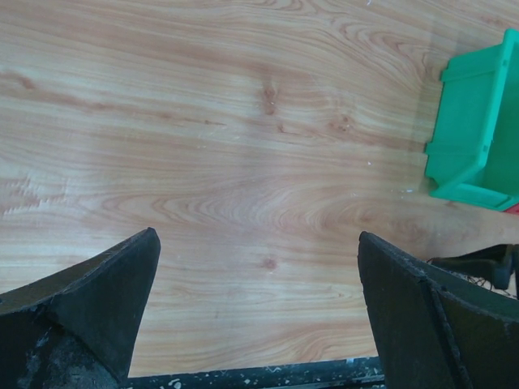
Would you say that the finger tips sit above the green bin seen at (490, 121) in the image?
No.
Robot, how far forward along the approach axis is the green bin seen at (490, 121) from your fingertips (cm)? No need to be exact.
Approximately 20 cm.
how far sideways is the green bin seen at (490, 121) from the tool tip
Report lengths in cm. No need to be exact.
24 cm right or so.
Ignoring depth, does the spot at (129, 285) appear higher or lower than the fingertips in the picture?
In the picture, the spot at (129, 285) appears lower than the fingertips.
